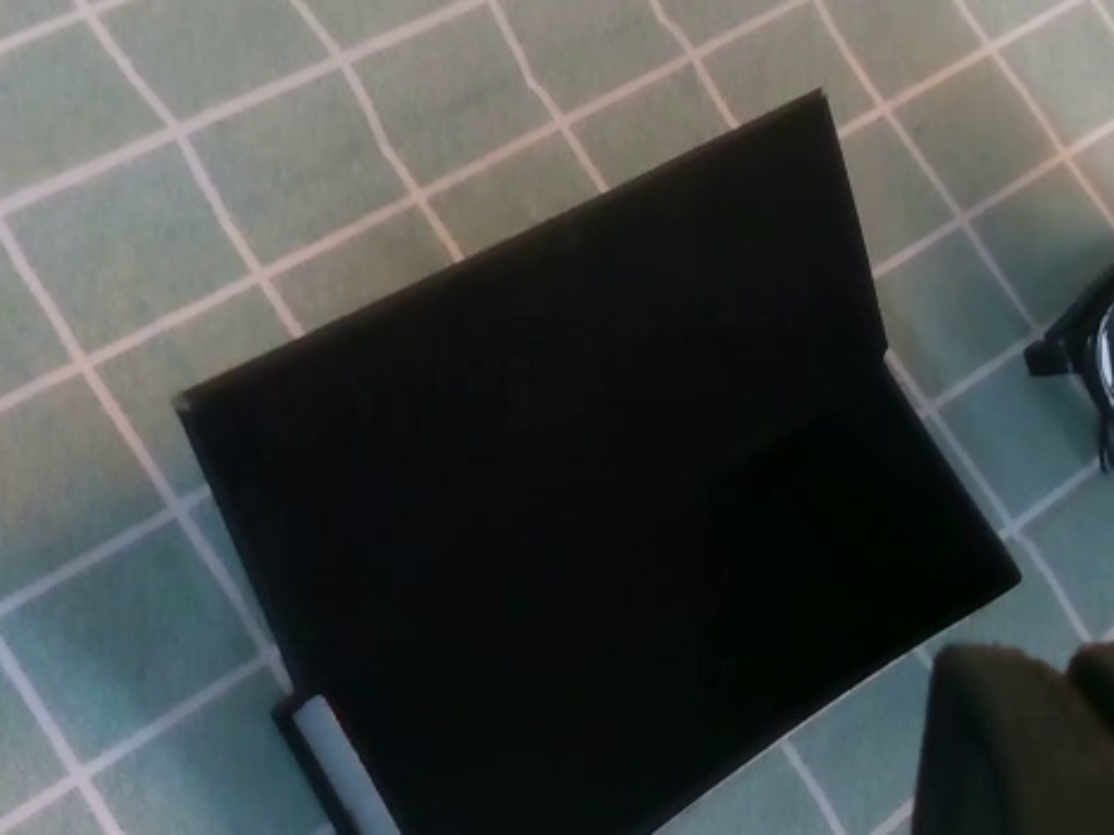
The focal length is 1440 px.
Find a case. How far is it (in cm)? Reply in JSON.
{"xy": [581, 574], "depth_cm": 31.5}
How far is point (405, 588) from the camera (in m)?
0.29
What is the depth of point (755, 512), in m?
0.34
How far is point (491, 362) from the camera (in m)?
0.30
